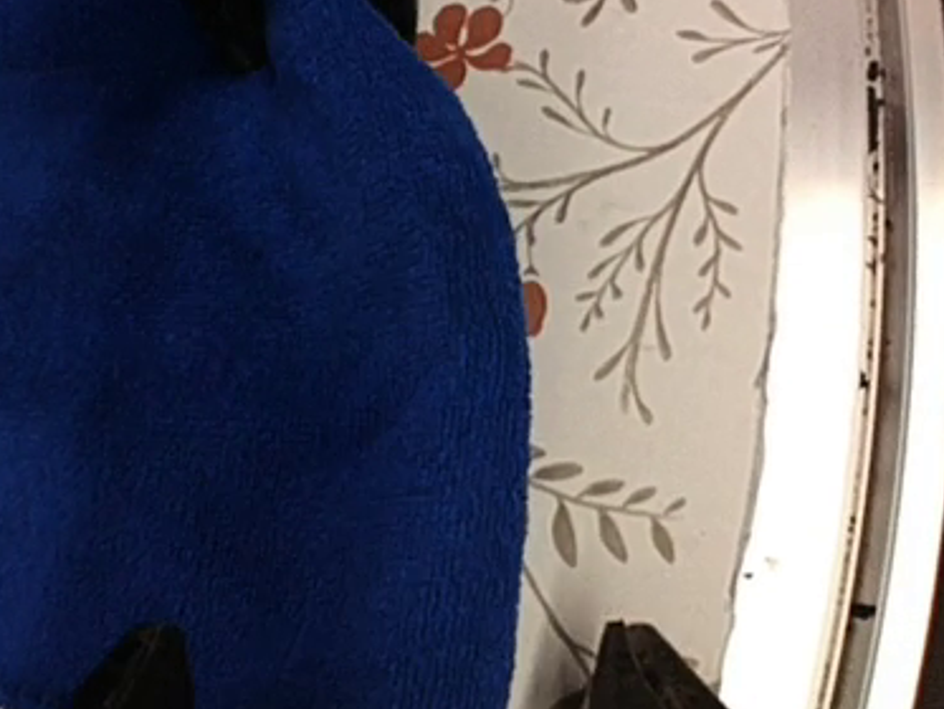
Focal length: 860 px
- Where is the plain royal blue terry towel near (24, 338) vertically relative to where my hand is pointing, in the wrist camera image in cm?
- Up by 1.3 cm
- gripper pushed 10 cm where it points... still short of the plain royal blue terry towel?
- No
